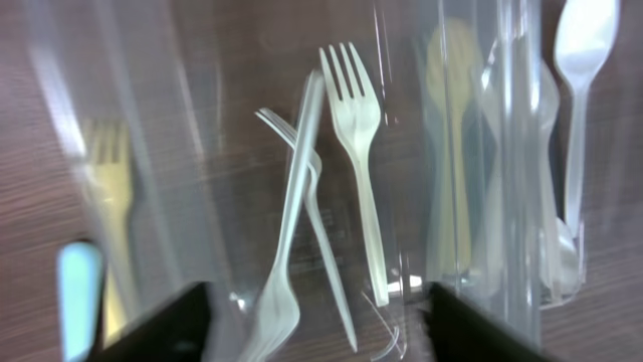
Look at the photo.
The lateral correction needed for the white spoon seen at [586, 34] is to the right.
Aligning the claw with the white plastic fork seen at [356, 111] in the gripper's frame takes 0.8 inches right and 1.0 inches up.
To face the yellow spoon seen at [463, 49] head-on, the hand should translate 3.3 inches right and 2.3 inches up.
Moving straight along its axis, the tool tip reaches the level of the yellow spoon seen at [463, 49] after 5.2 inches.
